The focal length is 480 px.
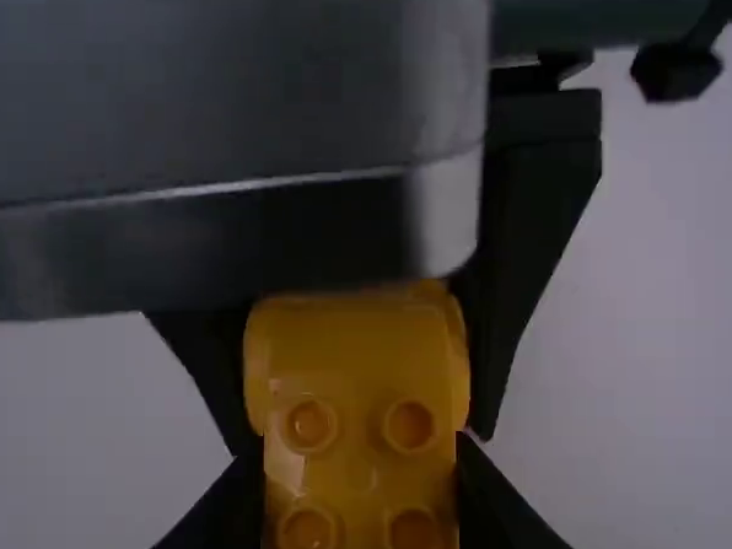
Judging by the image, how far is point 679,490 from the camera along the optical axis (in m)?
0.13

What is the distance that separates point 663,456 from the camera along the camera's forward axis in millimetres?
136

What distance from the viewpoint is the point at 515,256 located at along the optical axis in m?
0.10

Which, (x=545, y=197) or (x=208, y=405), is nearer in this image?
(x=545, y=197)

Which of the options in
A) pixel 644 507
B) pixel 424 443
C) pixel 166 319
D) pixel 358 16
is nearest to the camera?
pixel 358 16

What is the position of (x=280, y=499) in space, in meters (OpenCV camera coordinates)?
(-0.014, 0.036, 0.076)

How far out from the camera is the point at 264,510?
0.07 m

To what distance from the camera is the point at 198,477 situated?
0.14 m

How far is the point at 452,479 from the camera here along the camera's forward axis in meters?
0.08

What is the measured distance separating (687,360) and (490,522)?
0.382 ft

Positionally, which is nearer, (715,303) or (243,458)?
(243,458)

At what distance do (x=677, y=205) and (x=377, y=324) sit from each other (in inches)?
5.27

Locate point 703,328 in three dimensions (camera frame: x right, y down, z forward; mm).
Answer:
(104, 17, 148)

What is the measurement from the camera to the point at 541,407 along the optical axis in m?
0.14

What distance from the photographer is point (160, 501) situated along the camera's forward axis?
0.14 metres

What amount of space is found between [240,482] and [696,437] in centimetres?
13.3

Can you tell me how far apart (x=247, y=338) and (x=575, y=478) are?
0.10m

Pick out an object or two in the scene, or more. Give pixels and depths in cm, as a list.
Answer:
- round studs [412,425]: 7.8 cm
